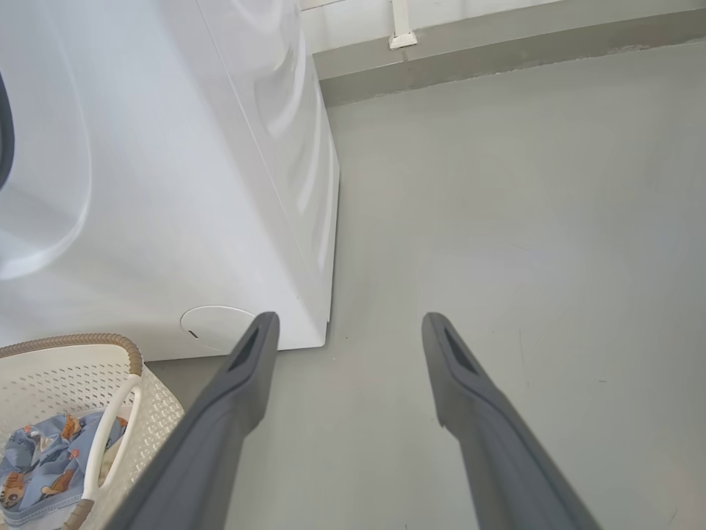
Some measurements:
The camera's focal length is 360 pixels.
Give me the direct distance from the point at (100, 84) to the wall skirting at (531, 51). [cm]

My estimate is 83.6 cm.

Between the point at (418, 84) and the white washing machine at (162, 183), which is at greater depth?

The point at (418, 84) is deeper.

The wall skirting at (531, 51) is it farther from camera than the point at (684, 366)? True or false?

True

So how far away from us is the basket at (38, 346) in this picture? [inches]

14.9 in or so.

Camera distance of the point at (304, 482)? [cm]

34.9 cm.

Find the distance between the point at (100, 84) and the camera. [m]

0.201 m.

